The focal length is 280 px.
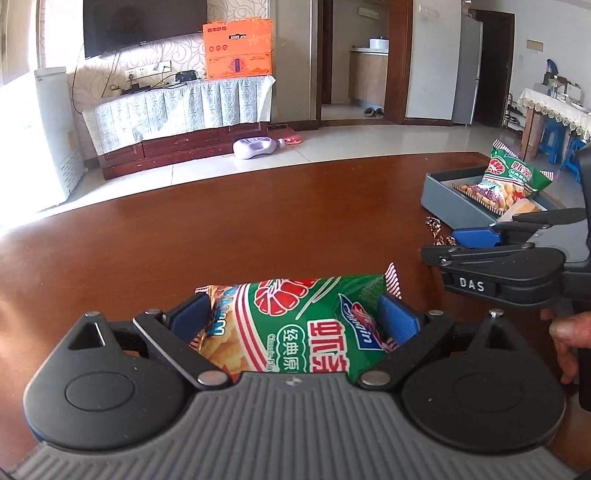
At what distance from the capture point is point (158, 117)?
1.446m

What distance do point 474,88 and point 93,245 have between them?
4018 mm

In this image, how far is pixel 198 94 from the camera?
1.450 m

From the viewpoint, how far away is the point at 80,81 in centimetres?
135.3

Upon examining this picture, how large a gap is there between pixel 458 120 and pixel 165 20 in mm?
3383

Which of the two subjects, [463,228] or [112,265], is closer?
[112,265]

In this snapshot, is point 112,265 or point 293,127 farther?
point 293,127

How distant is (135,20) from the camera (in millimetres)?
1246

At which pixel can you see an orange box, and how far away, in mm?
[238,50], 1385 mm

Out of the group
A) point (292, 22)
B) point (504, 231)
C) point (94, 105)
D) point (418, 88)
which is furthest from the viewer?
point (418, 88)

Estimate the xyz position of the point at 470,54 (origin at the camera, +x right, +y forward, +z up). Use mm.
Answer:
(2178, 2375, 2174)

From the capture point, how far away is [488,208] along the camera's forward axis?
276mm

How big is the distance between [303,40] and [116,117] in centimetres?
149.2

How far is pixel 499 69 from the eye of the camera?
113.16 inches

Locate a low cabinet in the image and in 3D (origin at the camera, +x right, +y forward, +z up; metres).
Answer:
[177, 144], at (-0.748, 1.597, 0.545)

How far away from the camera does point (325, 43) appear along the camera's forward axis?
2.979 m

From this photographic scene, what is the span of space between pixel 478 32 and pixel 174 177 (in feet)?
12.510

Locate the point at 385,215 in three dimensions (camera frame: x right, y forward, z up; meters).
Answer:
(0.103, 0.303, 0.016)

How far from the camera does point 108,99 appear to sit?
143.4cm

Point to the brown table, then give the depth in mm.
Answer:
[222,229], 281 mm
